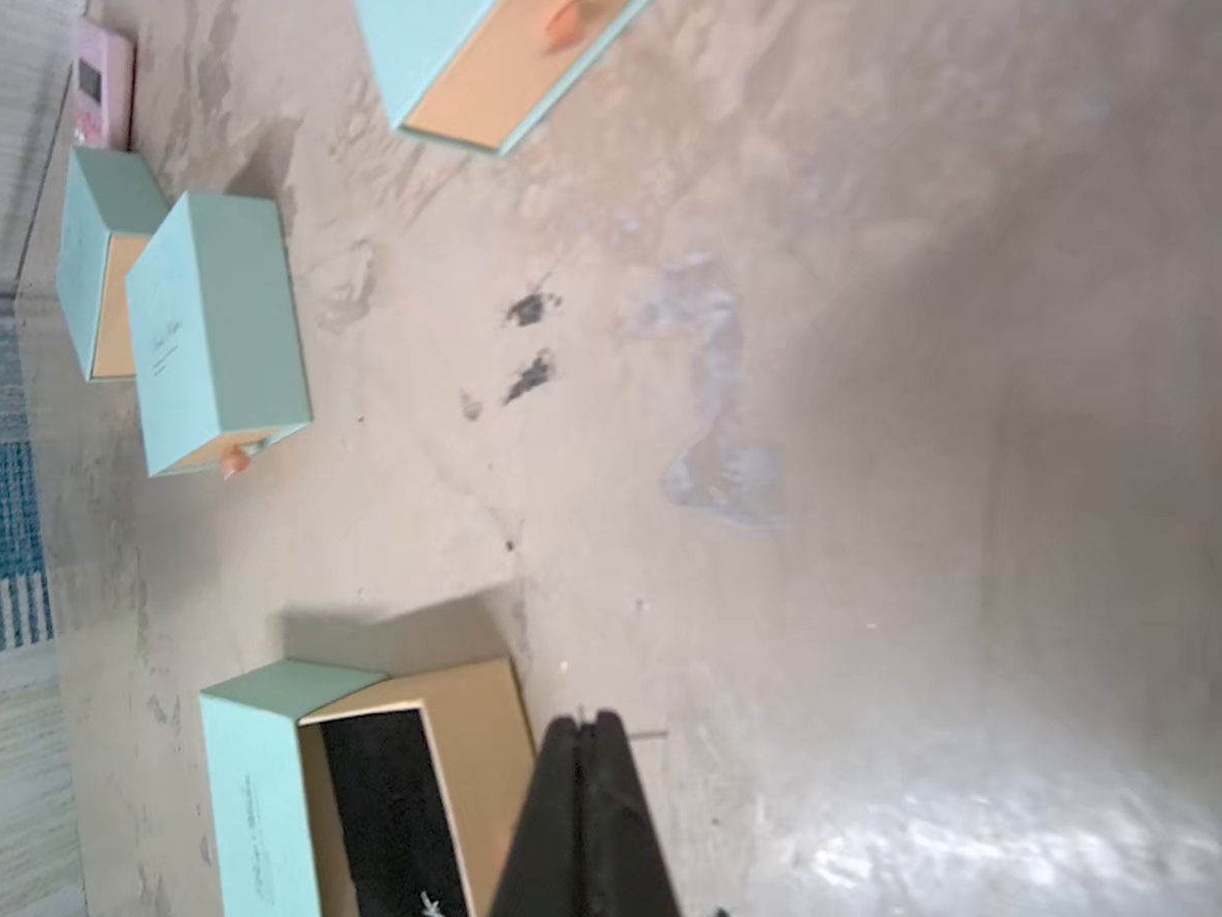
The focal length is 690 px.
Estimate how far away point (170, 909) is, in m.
0.450
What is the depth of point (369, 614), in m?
0.262
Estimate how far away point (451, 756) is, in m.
0.182
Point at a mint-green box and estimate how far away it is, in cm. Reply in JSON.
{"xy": [111, 212], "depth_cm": 36.7}
